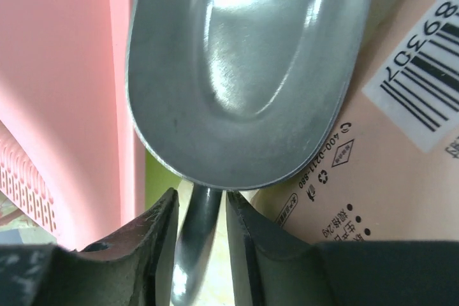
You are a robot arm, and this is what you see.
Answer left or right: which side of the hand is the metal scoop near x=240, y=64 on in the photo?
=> right
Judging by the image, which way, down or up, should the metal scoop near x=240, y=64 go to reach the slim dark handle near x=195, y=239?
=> down
